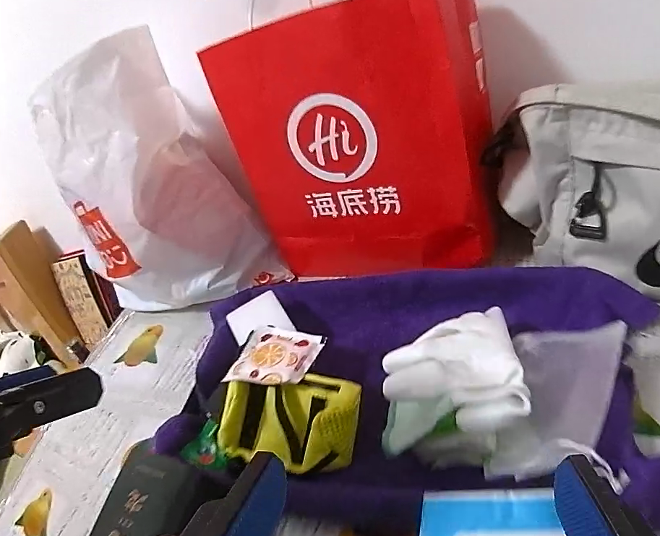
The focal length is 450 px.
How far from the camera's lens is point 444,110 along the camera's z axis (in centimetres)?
32.7

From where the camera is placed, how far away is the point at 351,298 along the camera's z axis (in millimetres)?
409

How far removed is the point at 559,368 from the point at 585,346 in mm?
22

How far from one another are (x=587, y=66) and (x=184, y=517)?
51.0cm

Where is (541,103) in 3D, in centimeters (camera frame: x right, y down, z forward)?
(15.9, -13.7, 30.9)

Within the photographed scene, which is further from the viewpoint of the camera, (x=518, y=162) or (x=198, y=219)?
(x=198, y=219)

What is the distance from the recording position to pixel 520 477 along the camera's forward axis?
0.216 meters

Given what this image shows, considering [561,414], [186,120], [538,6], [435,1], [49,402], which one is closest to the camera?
[49,402]

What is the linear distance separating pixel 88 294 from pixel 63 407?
0.800 meters

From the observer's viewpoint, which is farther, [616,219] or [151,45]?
[151,45]

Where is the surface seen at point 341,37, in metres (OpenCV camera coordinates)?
(0.001, -0.184, 0.322)

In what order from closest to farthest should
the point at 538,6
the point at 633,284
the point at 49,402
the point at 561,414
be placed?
the point at 49,402 < the point at 561,414 < the point at 633,284 < the point at 538,6

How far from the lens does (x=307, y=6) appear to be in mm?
430

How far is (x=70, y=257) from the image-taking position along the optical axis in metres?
0.857

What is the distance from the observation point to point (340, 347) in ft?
1.276

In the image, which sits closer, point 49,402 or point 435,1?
point 49,402

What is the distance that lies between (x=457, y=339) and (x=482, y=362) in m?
0.030

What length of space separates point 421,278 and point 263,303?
14.3cm

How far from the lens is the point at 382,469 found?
0.917 ft

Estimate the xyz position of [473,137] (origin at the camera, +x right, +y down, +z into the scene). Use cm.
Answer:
(11.7, -11.5, 35.6)

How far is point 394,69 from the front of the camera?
32.2cm

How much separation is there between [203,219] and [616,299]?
405 millimetres

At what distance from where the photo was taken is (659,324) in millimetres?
296
